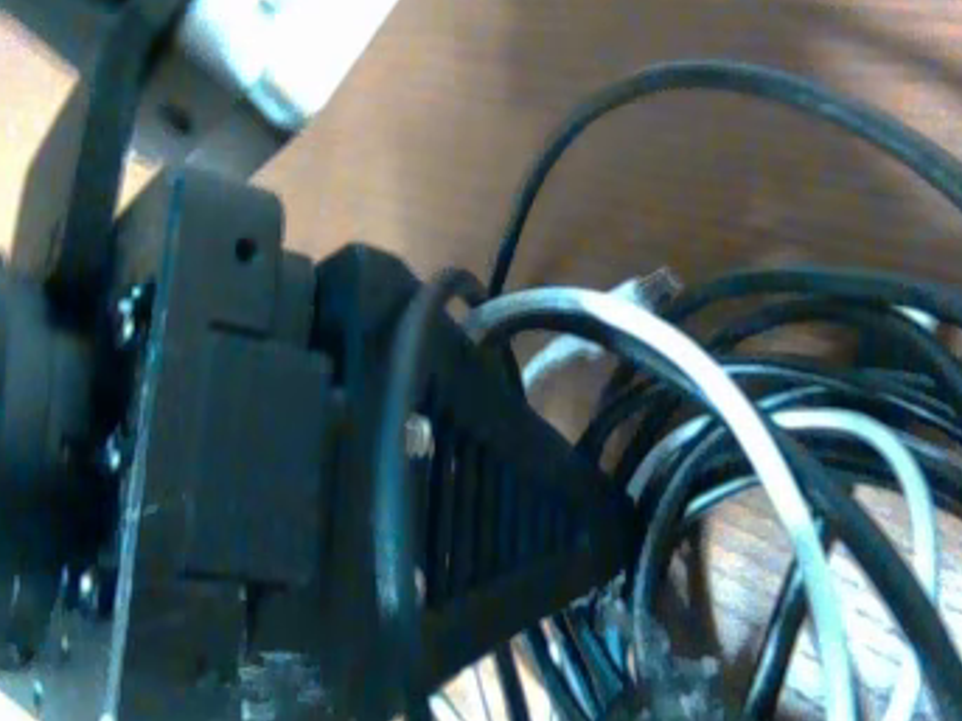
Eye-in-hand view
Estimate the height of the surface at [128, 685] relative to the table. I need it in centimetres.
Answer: 11.6
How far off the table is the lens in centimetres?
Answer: 16.3
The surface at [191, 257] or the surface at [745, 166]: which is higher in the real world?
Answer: surface at [191, 257]
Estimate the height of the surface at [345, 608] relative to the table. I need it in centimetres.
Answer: 9.1
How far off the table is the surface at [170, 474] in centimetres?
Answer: 11.3
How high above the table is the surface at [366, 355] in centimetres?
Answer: 8.8
